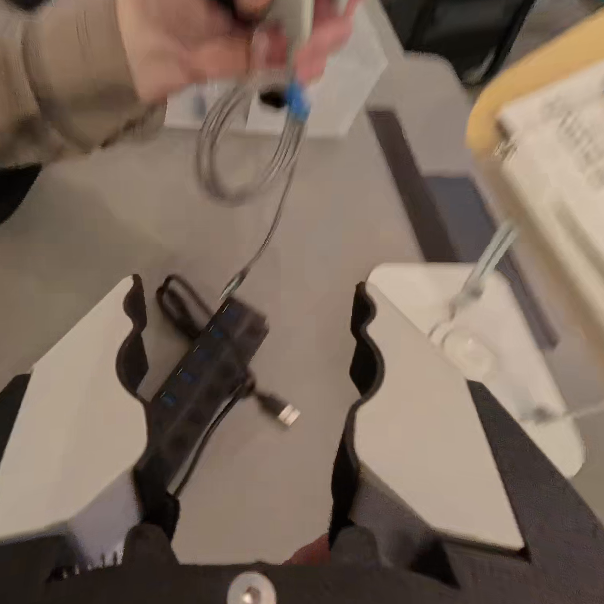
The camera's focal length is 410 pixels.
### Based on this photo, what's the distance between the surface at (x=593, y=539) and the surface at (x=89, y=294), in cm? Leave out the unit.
37.5

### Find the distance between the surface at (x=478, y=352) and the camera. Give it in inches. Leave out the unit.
16.6

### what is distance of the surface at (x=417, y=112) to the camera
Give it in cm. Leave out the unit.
63.5

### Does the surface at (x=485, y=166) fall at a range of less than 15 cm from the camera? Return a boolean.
false

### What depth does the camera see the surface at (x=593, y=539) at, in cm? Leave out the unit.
6.5

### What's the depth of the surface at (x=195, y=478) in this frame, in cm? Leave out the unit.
29.9

